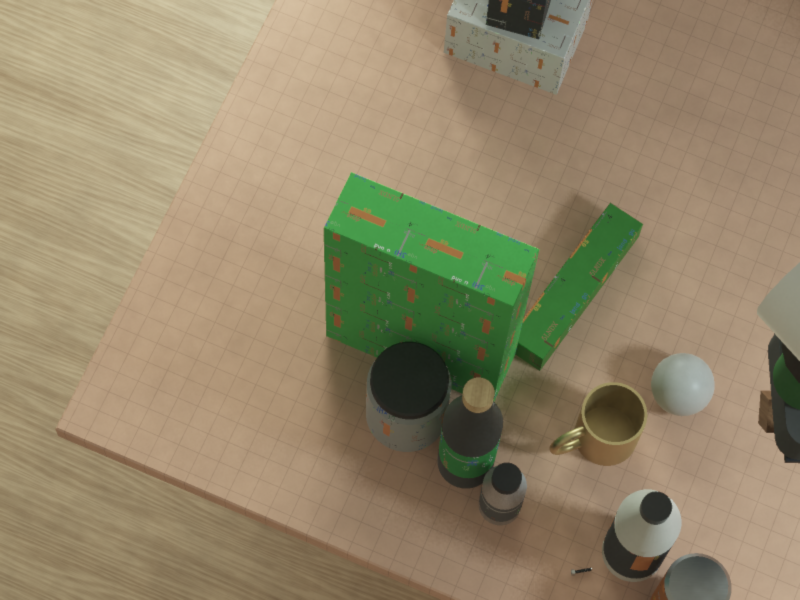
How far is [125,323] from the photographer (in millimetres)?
2228

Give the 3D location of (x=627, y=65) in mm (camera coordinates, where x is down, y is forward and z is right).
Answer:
(-267, 2355, 259)

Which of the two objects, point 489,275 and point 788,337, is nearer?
point 788,337

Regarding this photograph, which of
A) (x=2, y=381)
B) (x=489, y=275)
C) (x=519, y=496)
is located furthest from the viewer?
(x=2, y=381)

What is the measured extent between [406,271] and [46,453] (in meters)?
1.085

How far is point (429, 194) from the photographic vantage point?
7.517 ft

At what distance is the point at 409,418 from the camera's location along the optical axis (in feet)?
6.827

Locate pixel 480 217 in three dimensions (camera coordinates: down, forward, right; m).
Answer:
(-0.091, 2.283, 0.089)

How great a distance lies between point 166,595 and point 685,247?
3.133ft

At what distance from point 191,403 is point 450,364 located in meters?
0.283

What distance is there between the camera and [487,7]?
7.464ft

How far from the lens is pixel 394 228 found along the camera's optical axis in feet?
6.395

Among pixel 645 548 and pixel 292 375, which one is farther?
pixel 292 375

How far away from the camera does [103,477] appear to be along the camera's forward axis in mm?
2878

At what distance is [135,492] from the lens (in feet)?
9.422

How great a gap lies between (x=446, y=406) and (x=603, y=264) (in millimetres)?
254

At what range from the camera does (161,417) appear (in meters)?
2.191

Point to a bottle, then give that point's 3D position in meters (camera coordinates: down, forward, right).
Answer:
[502,494], at (0.196, 2.077, 0.103)
